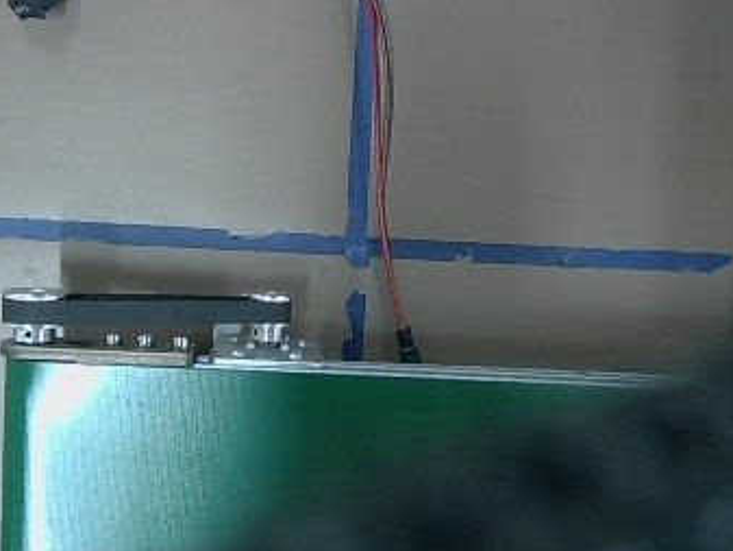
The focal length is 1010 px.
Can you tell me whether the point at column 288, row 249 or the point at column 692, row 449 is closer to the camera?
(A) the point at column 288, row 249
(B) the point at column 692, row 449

(B)

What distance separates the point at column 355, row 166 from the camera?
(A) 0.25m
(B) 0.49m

(B)

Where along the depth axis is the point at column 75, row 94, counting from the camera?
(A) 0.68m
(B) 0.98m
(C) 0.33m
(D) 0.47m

(D)

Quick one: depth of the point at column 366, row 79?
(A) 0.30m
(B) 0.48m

(B)

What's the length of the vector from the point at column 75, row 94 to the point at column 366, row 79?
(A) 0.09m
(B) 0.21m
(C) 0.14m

(C)

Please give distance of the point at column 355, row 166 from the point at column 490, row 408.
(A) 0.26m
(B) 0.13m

(B)

